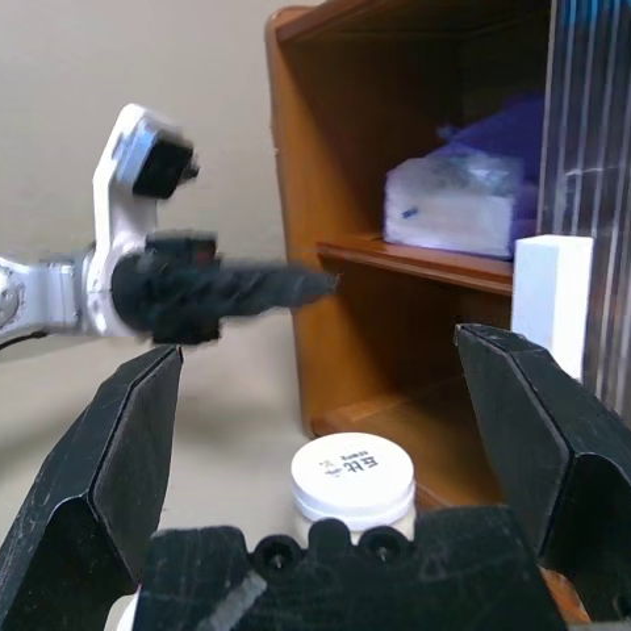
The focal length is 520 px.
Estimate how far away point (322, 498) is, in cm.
20.9
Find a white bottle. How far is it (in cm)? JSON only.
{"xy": [352, 479], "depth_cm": 21.7}
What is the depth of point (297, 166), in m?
0.357
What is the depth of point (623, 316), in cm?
19.4
